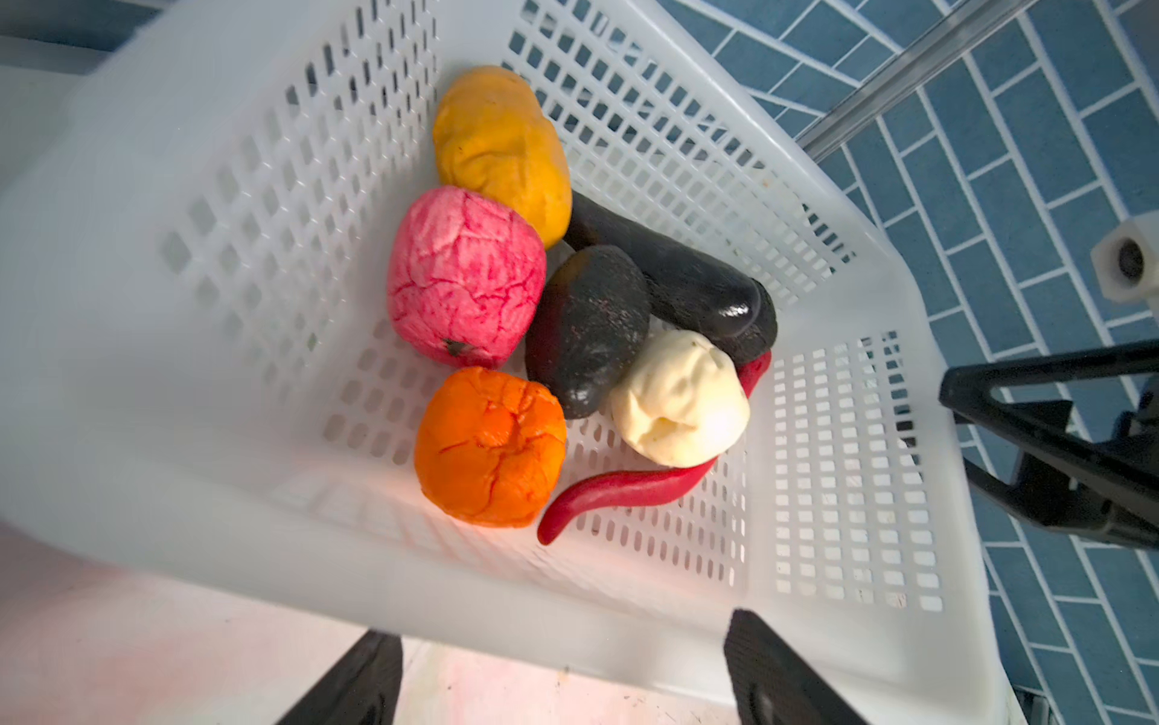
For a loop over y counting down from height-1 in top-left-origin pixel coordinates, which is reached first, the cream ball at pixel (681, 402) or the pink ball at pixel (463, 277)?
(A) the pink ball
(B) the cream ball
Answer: B
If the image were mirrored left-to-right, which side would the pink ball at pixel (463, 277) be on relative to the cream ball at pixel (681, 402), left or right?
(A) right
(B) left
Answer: A
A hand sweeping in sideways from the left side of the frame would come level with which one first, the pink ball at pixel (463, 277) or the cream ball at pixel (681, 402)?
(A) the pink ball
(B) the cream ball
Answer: A
